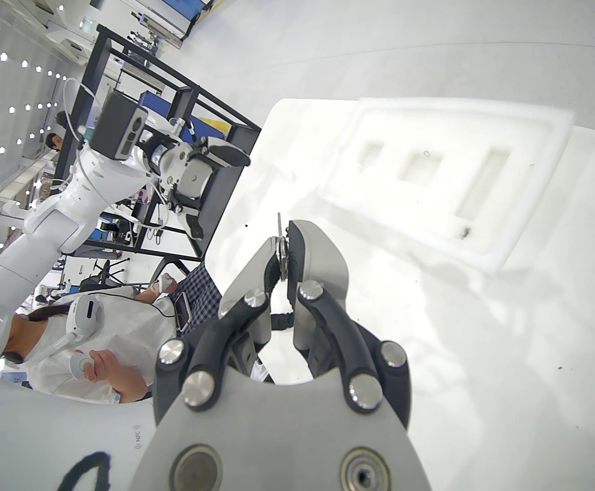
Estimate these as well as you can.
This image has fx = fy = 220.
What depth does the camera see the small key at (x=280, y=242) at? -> Maybe 11.8 cm.
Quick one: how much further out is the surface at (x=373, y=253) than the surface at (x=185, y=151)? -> By about 6.9 cm.
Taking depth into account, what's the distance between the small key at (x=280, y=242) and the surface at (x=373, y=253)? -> Straight line: 29.8 cm.
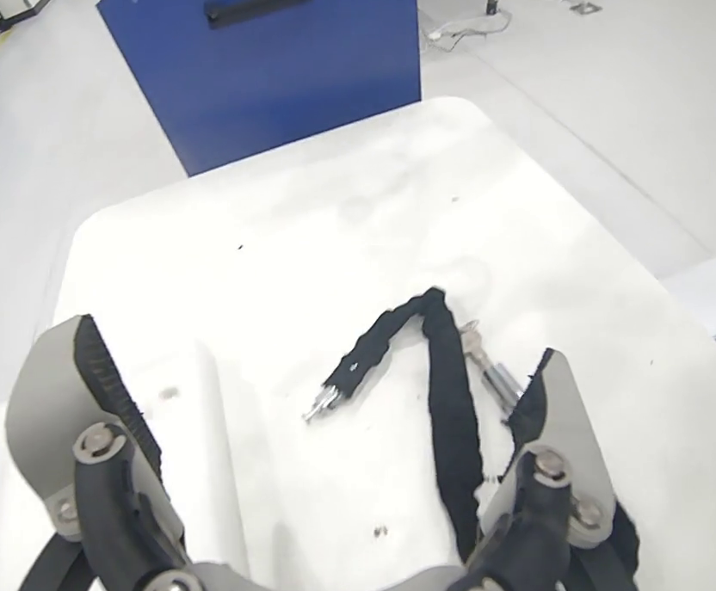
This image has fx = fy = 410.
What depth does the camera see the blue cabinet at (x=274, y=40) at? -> Maybe 56.6 cm.
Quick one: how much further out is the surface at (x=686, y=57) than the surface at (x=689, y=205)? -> By about 52.9 cm.
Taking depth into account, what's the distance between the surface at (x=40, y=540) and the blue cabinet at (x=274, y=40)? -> Straight line: 61.6 cm.
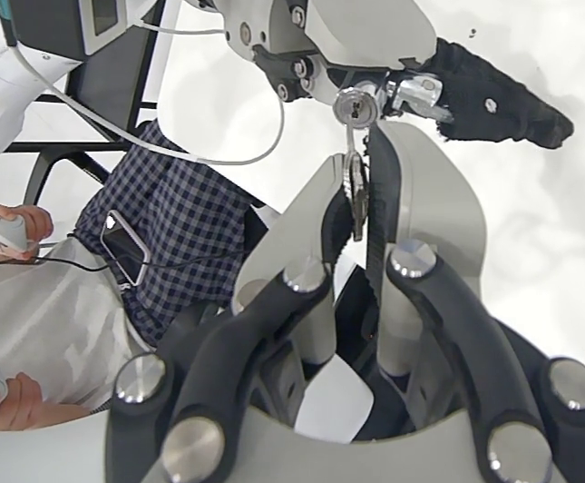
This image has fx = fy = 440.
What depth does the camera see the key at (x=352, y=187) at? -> Maybe 11.2 cm.
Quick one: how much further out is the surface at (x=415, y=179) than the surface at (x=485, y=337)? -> By about 2.2 cm.
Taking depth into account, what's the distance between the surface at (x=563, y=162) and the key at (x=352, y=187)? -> Straight line: 34.5 cm.
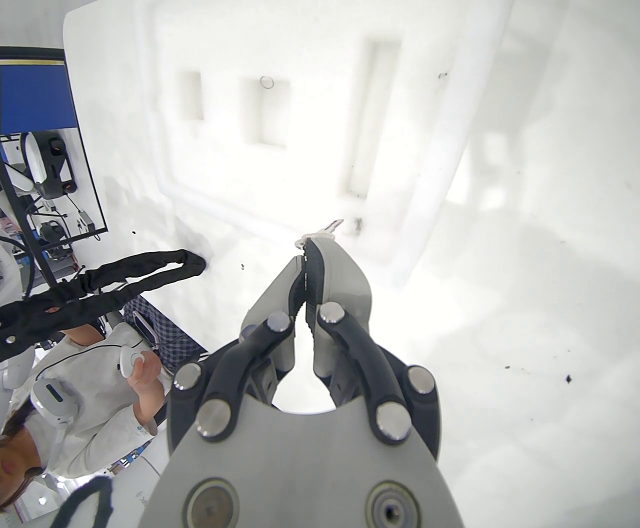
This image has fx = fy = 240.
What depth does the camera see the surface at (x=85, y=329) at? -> Maybe 77.4 cm.
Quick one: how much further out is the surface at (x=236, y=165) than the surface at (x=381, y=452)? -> By about 16.8 cm.
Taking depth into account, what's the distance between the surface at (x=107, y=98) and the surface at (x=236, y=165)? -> Straight line: 32.8 cm.
